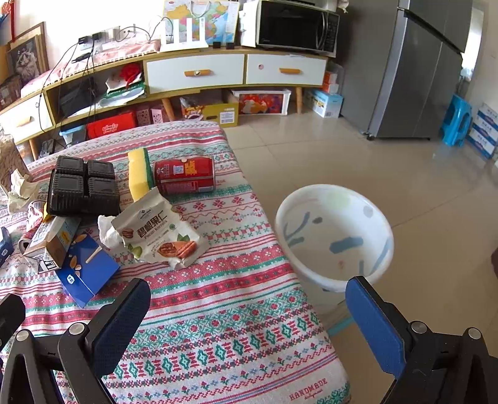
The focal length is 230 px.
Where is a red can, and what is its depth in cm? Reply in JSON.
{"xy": [184, 175], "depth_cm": 30.2}
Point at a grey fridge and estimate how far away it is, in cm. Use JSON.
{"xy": [417, 68], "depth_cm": 87.1}
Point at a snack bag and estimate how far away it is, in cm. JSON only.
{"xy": [157, 231], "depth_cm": 27.6}
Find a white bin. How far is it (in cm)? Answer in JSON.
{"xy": [335, 239], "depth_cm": 45.7}
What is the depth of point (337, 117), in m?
1.394
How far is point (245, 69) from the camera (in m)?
1.020
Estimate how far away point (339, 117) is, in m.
1.402
